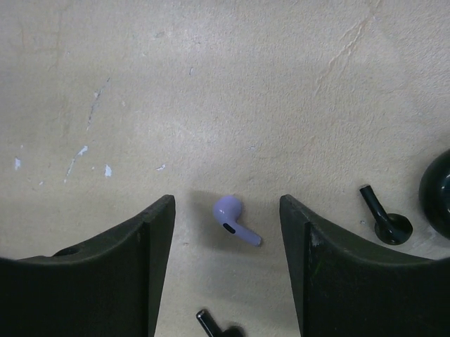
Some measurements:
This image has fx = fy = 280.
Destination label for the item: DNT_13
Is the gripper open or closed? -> The gripper is open.
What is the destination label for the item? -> The destination label is DNT_13.
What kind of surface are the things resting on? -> They are on a pale, beige-grey surface with scuffs and small white marks.
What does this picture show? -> A purple earbud lies on a pale, scuffed surface between two dark gripper fingers, with black earbud-like items and part of a rounded black object nearby.
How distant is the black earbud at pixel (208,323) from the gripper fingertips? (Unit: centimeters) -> 8.0
